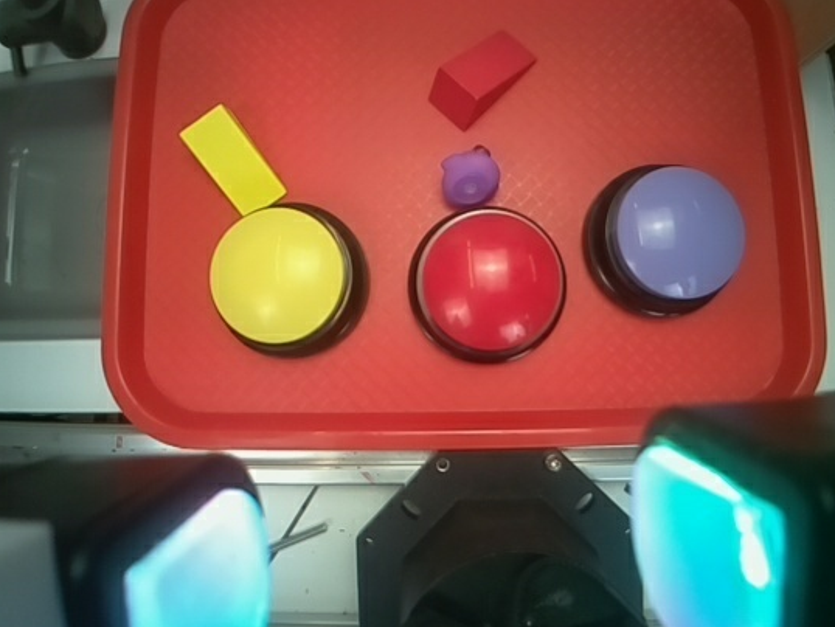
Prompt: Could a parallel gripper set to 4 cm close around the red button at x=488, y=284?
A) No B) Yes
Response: A)

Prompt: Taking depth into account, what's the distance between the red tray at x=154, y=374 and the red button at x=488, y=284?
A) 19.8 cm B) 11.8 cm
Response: A)

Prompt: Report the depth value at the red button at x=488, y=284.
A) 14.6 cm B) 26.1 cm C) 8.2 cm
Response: B)

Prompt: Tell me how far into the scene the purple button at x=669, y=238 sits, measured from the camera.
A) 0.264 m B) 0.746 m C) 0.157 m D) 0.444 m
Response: A)

